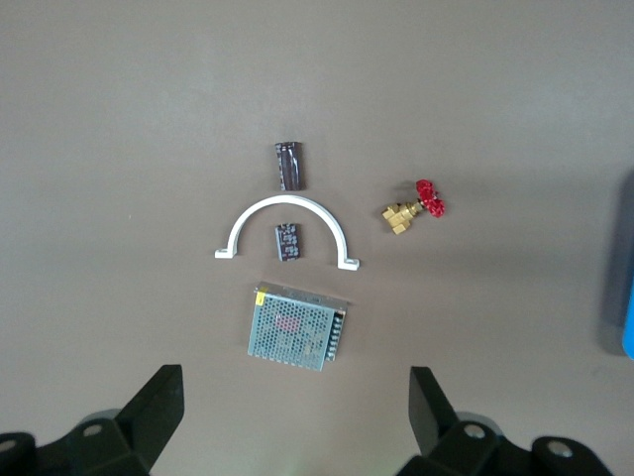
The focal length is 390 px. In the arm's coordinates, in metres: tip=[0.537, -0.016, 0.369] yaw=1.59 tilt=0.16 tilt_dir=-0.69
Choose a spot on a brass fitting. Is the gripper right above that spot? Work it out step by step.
Brass fitting: at (399, 213)
Spot straight below the gripper: (340, 232)
Gap right in the picture ≈ 0.076 m
Gap up in the picture ≈ 0.026 m
Picture right, in the arm's axes = (cos(yaw), sin(yaw)) = (cos(1.59), sin(1.59)) = (-0.019, 1.000)
Picture up, in the arm's axes = (-sin(yaw), cos(yaw)) = (-1.000, -0.019)
Move = gap right · picture right + gap up · picture up = 0.076 · (-0.019, 1.000) + 0.026 · (-1.000, -0.019) = (-0.027, 0.076) m
Target = tip + move = (0.537, -0.016) + (-0.027, 0.076) = (0.510, 0.060) m
Length of the move = √((-0.027)² + 0.076²) = 0.081 m
Lined up (within 0.02 m)? 0.081 ≥ 0.02, so no
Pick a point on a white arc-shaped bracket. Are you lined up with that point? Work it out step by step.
White arc-shaped bracket: at (344, 263)
Spot straight below the gripper: (340, 232)
Gap right in the picture ≈ 0.004 m
Gap up in the picture ≈ -0.041 m
Picture right, in the arm's axes = (cos(yaw), sin(yaw)) = (cos(1.59), sin(1.59)) = (-0.019, 1.000)
Picture up, in the arm's axes = (-sin(yaw), cos(yaw)) = (-1.000, -0.019)
Move = gap right · picture right + gap up · picture up = 0.004 · (-0.019, 1.000) + (-0.041) · (-1.000, -0.019) = (0.041, 0.005) m
Target = tip + move = (0.537, -0.016) + (0.041, 0.005) = (0.578, -0.011) m
Length of the move = √(0.041² + 0.005²) = 0.041 m
Lined up (within 0.02 m)? 0.041 ≥ 0.02, so no
